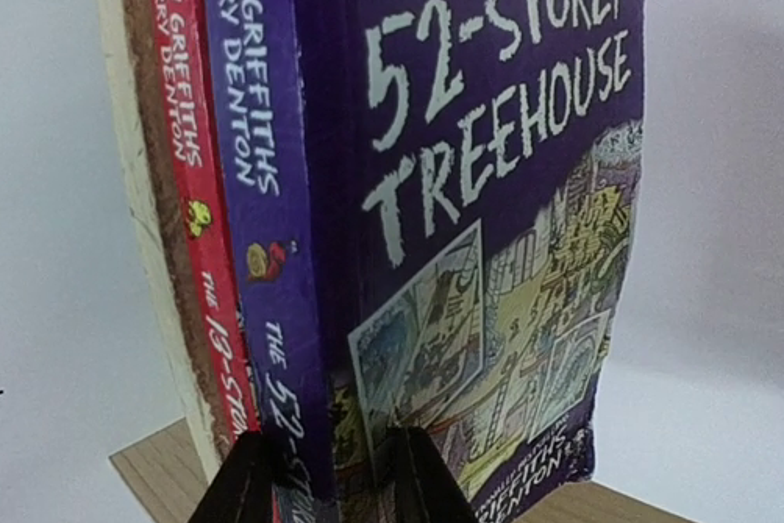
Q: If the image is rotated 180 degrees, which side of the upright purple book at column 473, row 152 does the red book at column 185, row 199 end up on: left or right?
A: right
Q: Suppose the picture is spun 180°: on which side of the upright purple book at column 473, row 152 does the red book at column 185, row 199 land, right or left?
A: right
